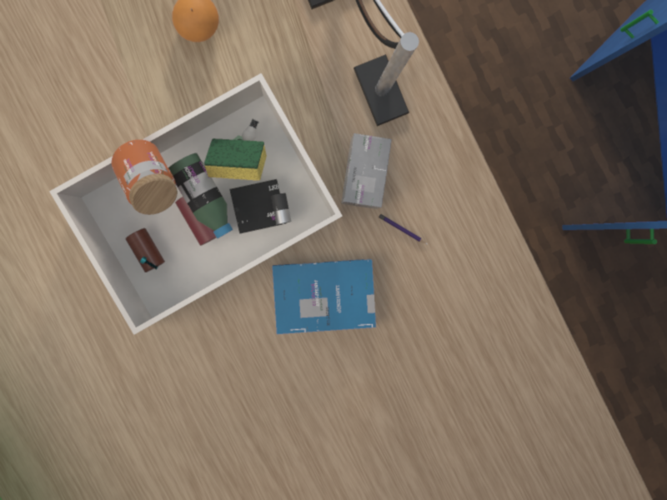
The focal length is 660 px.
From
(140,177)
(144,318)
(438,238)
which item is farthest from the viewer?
(438,238)

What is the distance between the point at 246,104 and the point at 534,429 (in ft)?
2.566

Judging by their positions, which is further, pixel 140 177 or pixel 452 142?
pixel 452 142

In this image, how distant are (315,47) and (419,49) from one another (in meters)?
0.186

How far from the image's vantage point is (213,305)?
1.163m

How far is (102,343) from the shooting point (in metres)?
1.154

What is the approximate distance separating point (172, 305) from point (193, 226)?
6.07 inches

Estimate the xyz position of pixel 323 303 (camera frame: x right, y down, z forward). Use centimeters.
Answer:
(-1.8, 9.4, 114.3)

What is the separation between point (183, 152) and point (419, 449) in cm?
68.0

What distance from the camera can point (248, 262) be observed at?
116.1 cm

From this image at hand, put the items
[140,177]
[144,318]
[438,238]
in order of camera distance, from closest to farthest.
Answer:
[140,177] → [144,318] → [438,238]

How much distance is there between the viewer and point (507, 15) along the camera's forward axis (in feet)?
6.148

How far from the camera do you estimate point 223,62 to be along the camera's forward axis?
3.784ft

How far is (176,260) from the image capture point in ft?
3.788

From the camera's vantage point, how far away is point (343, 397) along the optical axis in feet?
3.870

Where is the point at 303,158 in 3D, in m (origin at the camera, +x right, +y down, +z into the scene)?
(-0.047, -0.146, 1.047)

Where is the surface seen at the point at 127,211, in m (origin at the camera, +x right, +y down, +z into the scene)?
(-0.359, -0.068, 1.148)

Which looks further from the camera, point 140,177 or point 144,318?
point 144,318

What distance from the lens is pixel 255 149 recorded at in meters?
1.048

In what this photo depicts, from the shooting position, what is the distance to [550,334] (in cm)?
119.7

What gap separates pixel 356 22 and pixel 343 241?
388 mm

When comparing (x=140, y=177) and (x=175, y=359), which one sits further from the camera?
(x=175, y=359)

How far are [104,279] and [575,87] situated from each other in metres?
1.455
